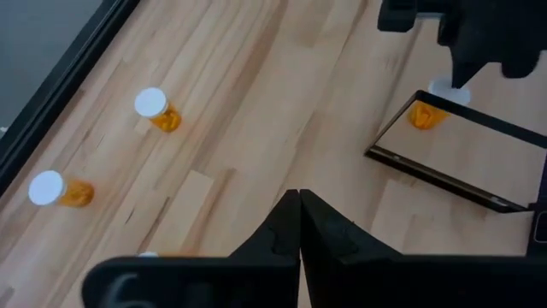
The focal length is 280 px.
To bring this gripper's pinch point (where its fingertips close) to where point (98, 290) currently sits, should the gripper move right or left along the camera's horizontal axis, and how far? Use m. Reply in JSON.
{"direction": "left", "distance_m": 0.032}

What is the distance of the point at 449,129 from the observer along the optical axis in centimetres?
37.5

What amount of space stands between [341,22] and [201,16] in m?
0.254

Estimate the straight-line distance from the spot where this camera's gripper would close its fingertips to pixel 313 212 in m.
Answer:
0.027

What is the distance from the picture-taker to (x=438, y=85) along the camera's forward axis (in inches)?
12.59

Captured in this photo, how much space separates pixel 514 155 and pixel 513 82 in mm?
111

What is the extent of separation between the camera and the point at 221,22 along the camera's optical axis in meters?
0.499

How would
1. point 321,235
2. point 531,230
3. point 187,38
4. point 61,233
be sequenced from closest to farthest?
point 321,235
point 531,230
point 61,233
point 187,38

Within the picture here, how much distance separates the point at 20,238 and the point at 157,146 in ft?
0.774

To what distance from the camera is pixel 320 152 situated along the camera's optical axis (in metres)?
0.420

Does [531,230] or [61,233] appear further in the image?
[61,233]

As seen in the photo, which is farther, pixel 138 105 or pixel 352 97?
pixel 352 97

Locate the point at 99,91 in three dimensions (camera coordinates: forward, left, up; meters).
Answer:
(0.469, 0.301, 0.110)

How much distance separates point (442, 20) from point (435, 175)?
0.198m

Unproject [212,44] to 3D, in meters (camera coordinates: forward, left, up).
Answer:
(0.486, 0.111, 0.196)

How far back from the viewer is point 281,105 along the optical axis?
44.5 cm

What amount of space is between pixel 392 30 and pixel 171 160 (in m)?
0.344

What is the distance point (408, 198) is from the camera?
394 mm

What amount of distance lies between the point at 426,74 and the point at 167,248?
1.474ft

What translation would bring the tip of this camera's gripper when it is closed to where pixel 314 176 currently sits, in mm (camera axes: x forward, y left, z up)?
(300, -47, -11)

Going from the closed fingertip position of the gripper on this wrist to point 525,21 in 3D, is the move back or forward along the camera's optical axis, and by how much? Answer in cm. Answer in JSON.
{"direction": "forward", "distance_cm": 7.6}

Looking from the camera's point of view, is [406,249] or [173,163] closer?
[406,249]

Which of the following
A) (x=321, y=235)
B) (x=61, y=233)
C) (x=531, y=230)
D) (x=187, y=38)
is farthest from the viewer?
(x=187, y=38)

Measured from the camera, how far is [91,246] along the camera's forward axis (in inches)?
15.62

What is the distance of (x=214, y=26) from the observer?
497 mm

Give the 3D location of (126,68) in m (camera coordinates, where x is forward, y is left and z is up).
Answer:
(0.480, 0.259, 0.153)

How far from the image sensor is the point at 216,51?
1.579 feet
